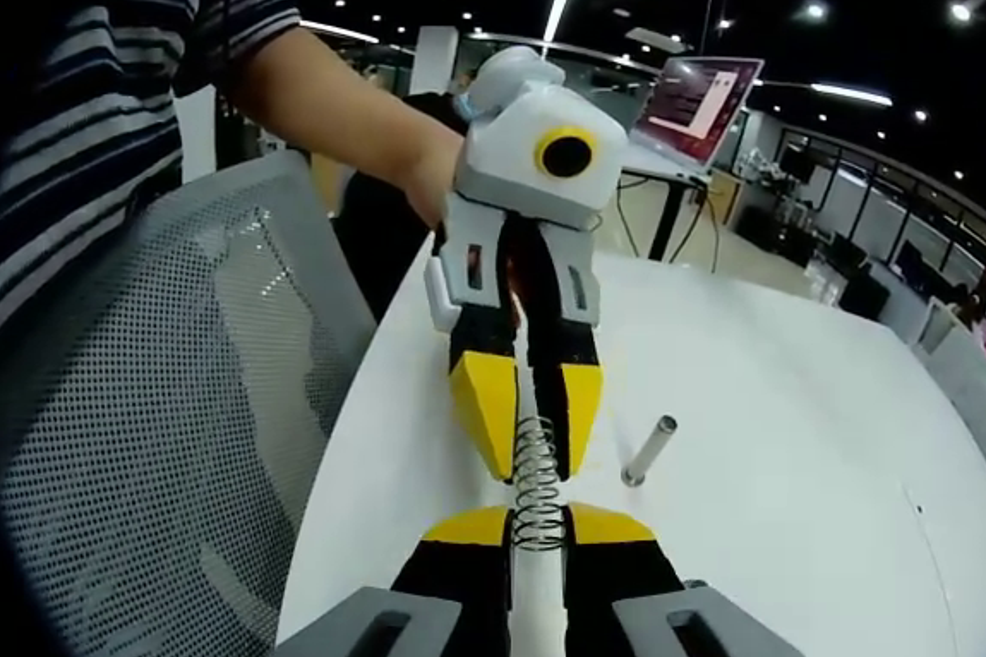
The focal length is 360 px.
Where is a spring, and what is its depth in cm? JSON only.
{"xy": [539, 525], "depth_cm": 12.0}
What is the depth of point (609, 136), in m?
0.135
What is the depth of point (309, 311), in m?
0.239
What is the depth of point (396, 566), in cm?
15.6
